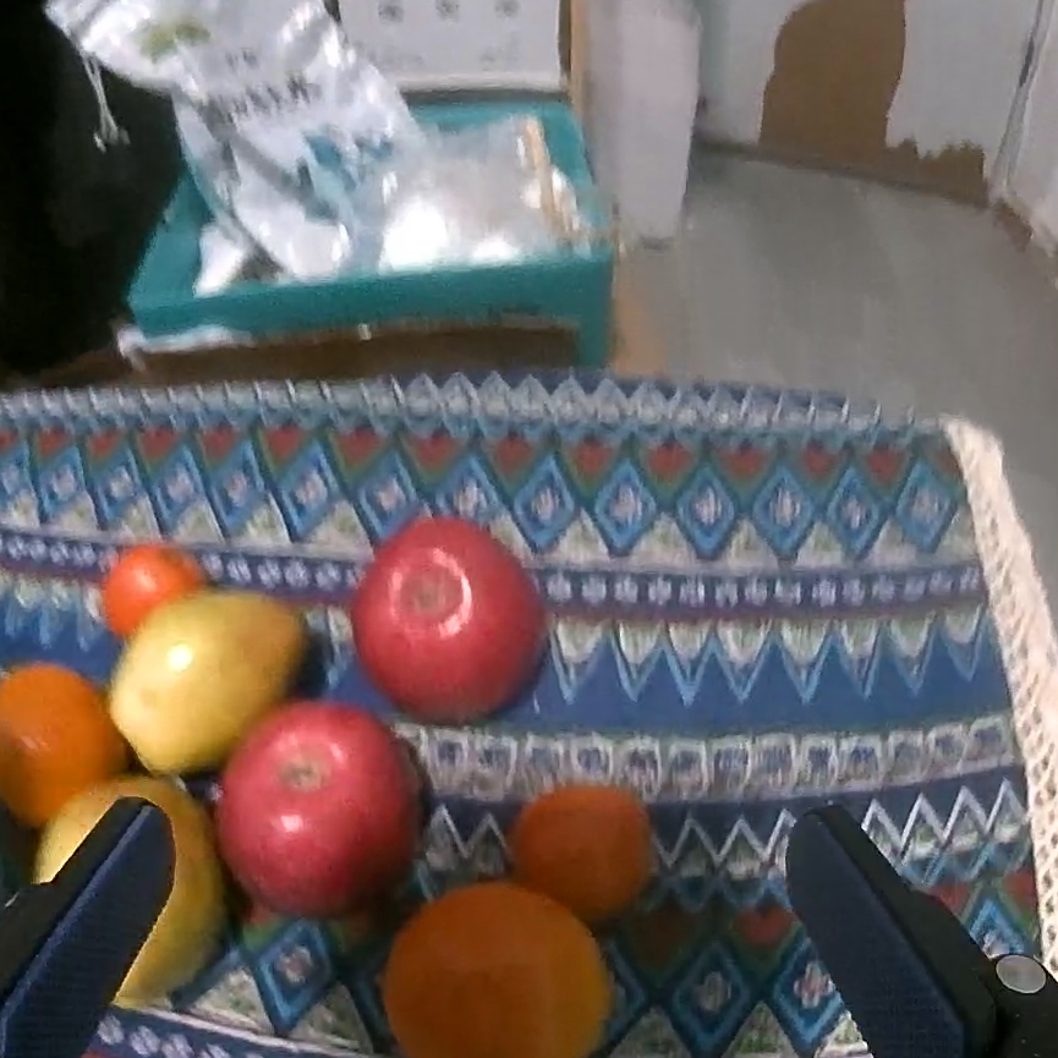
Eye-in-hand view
If we want the red apple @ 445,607 and the small orange @ 44,739 less likely to touch, which way should the red apple be nudged sideways in the picture, left or right?

Right

Suppose the image were accidentally flipped horizontally. Would the red apple then show up to the left or right of the small orange @ 44,739?

Left

